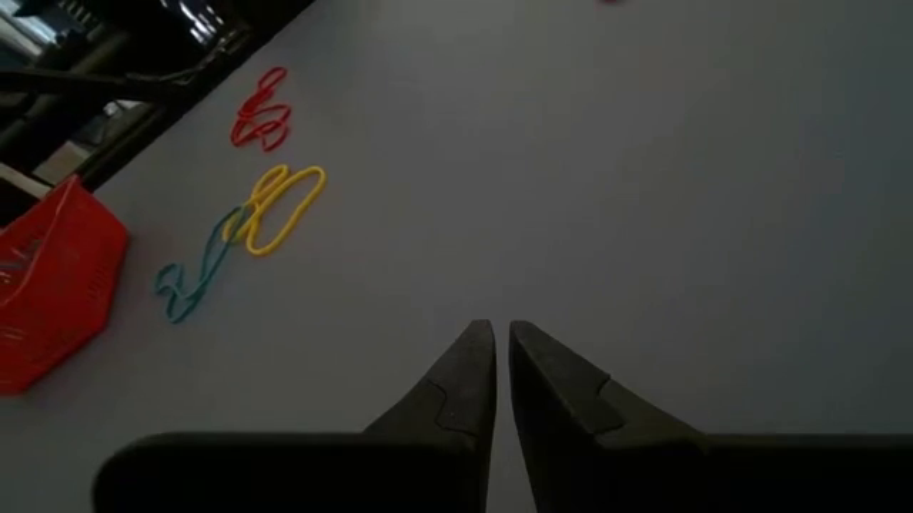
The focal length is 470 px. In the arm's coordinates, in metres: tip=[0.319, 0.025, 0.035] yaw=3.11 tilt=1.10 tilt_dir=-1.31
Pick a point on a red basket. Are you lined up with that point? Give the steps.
Red basket: pixel (64, 241)
Spot straight below the gripper: (571, 404)
Gap right in the picture ≈ -0.331 m
Gap up in the picture ≈ 0.162 m
Picture right, in the arm's axes = (cos(yaw), sin(yaw)) = (cos(3.11), sin(3.11)) = (-1.000, 0.032)
Picture up, in the arm's axes = (-sin(yaw), cos(yaw)) = (-0.032, -1.000)
Move = gap right * picture right + gap up * picture up = -0.331 * (-1.000, 0.032) + 0.162 * (-0.032, -1.000) = (0.326, -0.173) m
Target = tip + move = (0.319, 0.025) + (0.326, -0.173) = (0.645, -0.148) m
Length of the move = sqrt(0.326^2 + (-0.173)^2) = 0.369 m
Lined up (within 0.02 m)? 0.369 >= 0.02, so no
